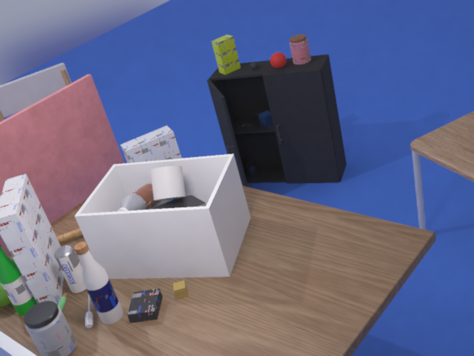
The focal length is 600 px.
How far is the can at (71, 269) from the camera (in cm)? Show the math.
Actual size ≈ 13.9 cm
Opposite edges: (61, 247), (82, 291)
Apparent size = √((82 − 61)² + (291 − 247)²) = 49 px
Distance from the camera = focal length × actual size / apparent size = 600 × 13.9 / 49 = 170.2 cm
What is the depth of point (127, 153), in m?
1.849
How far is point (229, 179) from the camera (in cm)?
162.3
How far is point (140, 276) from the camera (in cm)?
165.1
